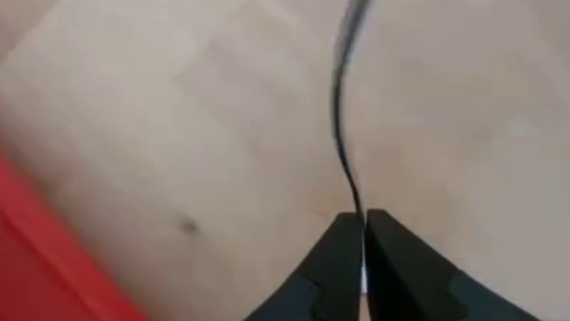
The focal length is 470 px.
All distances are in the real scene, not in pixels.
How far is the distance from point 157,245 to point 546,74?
5.84 inches

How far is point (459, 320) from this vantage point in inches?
2.25

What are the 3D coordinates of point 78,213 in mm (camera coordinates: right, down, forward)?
(-71, 18, 164)

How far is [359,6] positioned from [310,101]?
1.49 inches

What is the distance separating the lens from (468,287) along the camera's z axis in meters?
0.07

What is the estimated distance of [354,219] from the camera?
0.324 feet

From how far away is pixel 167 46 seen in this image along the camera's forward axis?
0.16 metres

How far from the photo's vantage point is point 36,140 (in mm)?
165

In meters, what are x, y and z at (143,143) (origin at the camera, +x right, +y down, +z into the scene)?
(-0.049, -0.006, 0.163)

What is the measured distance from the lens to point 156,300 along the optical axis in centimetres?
16.3

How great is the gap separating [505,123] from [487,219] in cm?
3.4

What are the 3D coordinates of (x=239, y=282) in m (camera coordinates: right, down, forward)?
(-0.015, 0.042, 0.161)

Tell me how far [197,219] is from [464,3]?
0.12m

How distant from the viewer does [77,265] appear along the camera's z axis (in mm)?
157

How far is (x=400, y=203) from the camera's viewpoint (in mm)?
159

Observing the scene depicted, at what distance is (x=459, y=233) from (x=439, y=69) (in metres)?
0.06

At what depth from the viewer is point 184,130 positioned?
16.3cm

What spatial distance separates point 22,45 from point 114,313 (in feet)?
0.32
